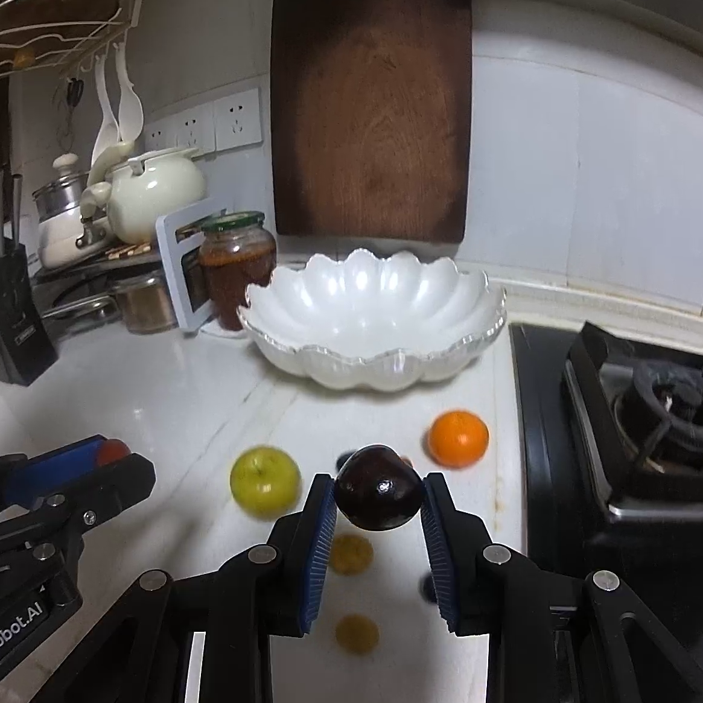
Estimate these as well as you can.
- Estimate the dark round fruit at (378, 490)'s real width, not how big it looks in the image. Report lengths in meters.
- 0.028 m
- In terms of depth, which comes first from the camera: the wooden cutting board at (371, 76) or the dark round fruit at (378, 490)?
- the dark round fruit
